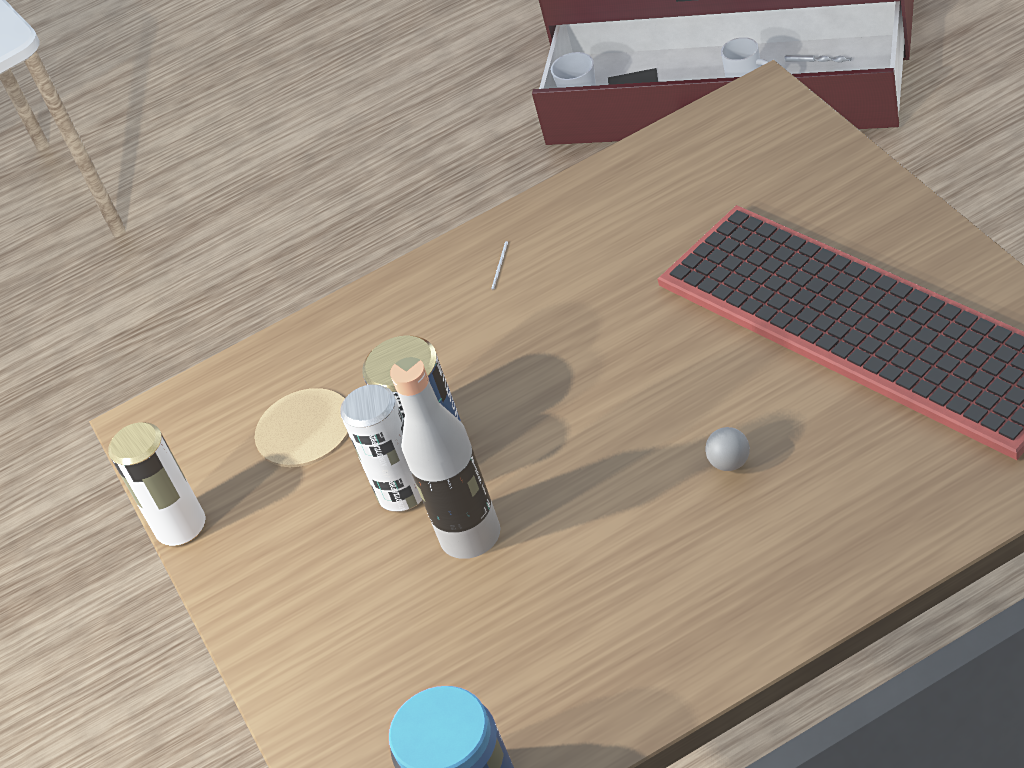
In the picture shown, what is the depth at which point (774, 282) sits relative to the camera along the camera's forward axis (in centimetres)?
190.9

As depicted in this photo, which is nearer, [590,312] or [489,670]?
[489,670]

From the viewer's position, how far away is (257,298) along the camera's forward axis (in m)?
3.388

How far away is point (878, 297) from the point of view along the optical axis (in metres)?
1.863

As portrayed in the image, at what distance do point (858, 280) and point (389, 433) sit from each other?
502 millimetres

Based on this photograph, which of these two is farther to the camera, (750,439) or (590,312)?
(590,312)

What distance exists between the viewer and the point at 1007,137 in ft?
10.622

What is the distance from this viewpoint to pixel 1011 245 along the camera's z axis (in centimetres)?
306.2

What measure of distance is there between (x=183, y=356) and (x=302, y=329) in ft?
4.362

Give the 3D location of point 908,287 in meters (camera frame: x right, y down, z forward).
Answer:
(0.392, -0.095, 1.863)

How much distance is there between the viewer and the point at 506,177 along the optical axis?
3.463 meters

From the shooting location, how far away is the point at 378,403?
1.751m

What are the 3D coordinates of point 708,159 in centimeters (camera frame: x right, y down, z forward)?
(21.8, -24.9, 208.6)

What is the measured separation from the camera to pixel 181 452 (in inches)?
77.07

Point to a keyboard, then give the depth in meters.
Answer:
(861, 324), 1.843 meters

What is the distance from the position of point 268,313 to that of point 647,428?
5.342 feet

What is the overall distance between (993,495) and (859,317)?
0.248 metres

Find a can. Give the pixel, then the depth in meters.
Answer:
[157,483], 1.800 meters
